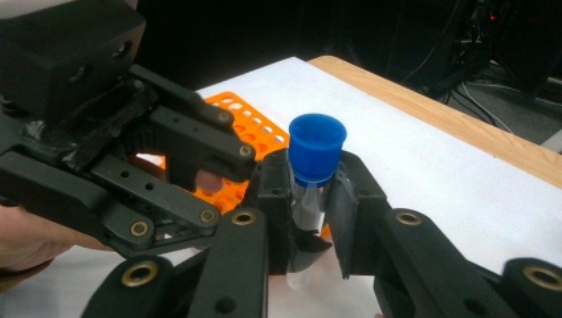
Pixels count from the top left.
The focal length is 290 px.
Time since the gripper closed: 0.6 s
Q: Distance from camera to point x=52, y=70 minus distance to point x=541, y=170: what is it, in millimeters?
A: -280 millimeters
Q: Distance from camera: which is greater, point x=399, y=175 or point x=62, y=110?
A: Point x=399, y=175
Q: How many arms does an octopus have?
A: Eight arms
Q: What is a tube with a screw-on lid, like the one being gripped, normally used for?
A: Holding small samples or liquids
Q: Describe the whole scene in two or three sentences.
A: Black gripper fingers hold a clear tube with a blue cap above a white surface. Behind it is an orange piece full of holes, and another black mechanical gripper comes in from the left near a person's hand. The table has a light wood edge, and the background is dark with some cables.
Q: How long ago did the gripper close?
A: 0.6 seconds ago
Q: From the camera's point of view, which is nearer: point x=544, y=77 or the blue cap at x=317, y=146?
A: The blue cap at x=317, y=146
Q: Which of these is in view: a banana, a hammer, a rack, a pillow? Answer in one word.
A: Rack
